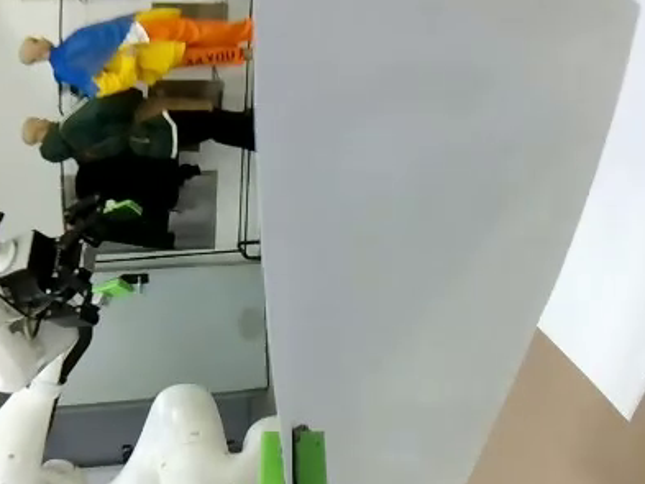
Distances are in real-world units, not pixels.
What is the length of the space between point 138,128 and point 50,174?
108.4 cm

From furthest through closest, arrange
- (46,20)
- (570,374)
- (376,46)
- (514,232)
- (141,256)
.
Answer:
1. (141,256)
2. (46,20)
3. (570,374)
4. (514,232)
5. (376,46)

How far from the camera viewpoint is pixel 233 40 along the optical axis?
335.8cm

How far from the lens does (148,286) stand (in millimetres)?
4445

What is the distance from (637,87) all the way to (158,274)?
4.391 metres

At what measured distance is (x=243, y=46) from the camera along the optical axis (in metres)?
3.376

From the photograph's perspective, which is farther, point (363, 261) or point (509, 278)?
point (509, 278)

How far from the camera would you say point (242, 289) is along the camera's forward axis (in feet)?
15.399

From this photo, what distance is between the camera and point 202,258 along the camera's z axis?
182.11 inches

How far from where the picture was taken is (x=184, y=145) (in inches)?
135.92

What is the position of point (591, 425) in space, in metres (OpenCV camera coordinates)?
(0.185, 0.121, 0.363)

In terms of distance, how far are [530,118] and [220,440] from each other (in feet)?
2.591

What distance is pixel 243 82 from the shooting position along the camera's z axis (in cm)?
388.7

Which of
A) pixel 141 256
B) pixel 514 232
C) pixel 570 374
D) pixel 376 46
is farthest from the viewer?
pixel 141 256

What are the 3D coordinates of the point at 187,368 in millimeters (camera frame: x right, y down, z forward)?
(-1098, 1026, 4695)

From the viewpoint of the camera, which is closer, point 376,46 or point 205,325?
point 376,46

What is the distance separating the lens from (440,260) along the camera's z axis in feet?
0.453

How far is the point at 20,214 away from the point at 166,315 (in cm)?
139.1

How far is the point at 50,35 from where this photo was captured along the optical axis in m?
3.586

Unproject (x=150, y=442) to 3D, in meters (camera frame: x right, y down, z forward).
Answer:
(-0.257, 0.297, 0.826)

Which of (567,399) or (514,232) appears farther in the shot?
(567,399)

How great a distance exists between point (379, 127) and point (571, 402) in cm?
33.9

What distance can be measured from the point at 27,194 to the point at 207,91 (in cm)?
155.2
